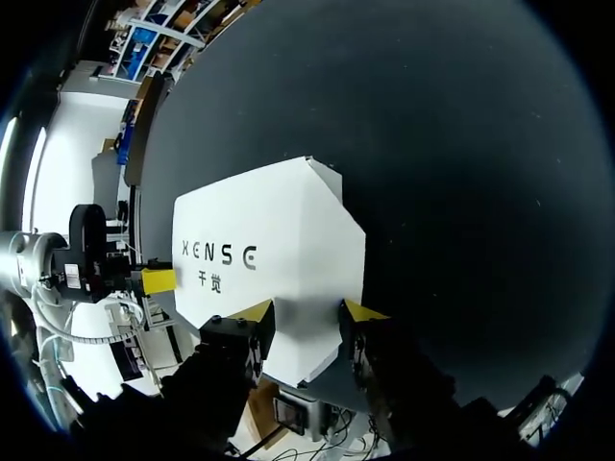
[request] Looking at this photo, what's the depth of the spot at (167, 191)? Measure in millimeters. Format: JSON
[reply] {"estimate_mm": 334}
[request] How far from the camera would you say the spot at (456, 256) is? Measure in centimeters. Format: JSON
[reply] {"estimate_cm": 9.5}
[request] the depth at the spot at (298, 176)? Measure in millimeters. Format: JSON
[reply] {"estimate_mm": 111}
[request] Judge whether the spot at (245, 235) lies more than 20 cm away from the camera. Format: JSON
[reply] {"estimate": false}
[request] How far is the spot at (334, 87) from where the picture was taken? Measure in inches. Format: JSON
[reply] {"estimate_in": 5.4}
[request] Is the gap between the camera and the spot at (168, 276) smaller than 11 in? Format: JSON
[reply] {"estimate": true}
